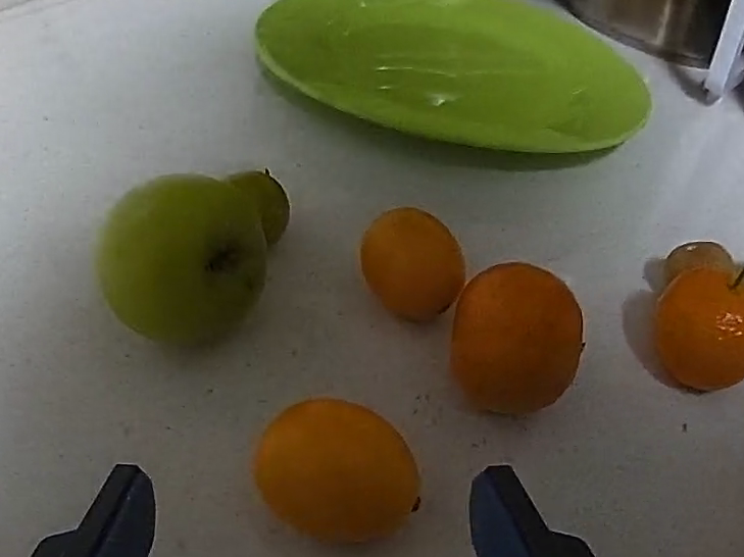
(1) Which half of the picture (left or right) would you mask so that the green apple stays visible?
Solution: Right.
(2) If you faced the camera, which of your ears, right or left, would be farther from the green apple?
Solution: Left.
